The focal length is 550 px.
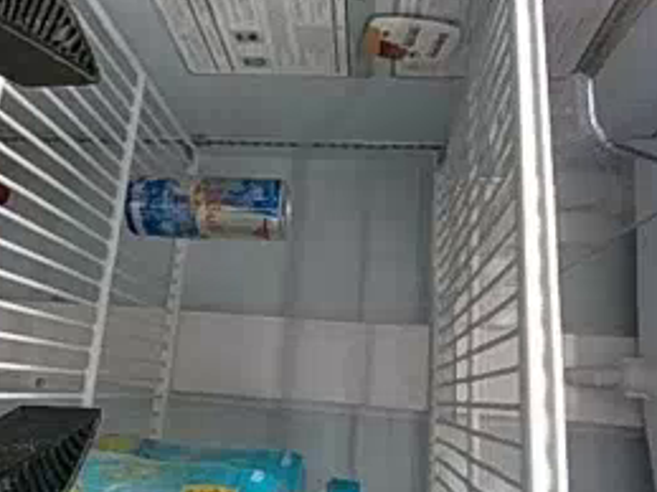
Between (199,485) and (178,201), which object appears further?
(178,201)

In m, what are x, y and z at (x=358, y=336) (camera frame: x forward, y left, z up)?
(0.570, -0.030, -0.093)

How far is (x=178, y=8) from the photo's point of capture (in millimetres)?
405

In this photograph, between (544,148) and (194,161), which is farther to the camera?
(194,161)

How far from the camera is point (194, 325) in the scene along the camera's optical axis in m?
0.582

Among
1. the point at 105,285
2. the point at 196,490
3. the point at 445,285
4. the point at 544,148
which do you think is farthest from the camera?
the point at 445,285

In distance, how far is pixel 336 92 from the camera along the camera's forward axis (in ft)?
1.660

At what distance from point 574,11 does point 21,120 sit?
1.810 feet

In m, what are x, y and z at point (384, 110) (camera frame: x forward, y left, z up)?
(0.531, -0.053, 0.130)

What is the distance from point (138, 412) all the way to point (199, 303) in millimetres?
129

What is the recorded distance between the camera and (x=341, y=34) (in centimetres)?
42.5

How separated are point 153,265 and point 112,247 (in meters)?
0.189

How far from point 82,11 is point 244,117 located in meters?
0.202

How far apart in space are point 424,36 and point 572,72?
132mm

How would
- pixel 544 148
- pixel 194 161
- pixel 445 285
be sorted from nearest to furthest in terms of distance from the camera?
pixel 544 148 < pixel 445 285 < pixel 194 161

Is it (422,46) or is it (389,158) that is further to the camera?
(389,158)

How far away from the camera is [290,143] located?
61.1 centimetres

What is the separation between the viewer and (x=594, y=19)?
15.49 inches

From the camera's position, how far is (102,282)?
0.418 m

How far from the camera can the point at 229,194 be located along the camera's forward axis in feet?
1.447

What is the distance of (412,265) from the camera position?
60.5cm

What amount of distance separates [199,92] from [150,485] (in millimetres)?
363

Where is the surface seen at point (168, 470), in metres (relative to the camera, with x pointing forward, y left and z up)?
(0.291, 0.086, -0.120)
